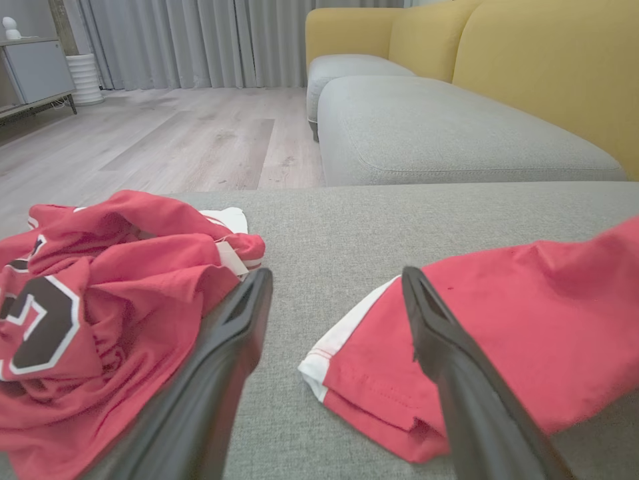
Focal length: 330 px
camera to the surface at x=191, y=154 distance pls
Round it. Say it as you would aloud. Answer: one hundred sixty-seven centimetres
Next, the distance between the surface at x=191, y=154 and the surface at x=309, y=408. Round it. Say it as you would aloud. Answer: one hundred seventy-one centimetres
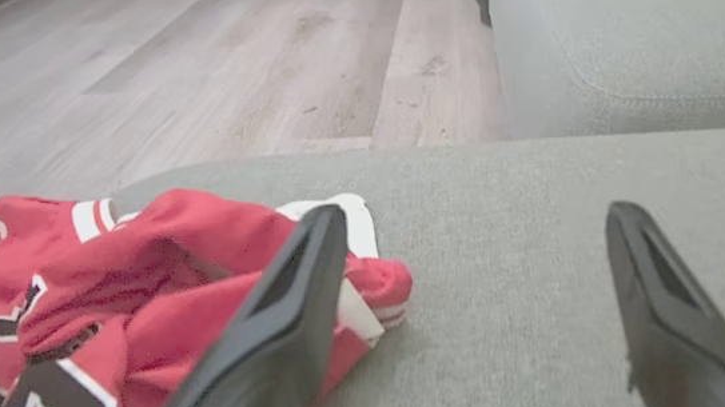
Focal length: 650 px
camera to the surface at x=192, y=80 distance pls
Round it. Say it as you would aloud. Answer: one hundred sixty-nine centimetres
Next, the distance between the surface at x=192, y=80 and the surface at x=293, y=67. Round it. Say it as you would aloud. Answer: twenty-four centimetres
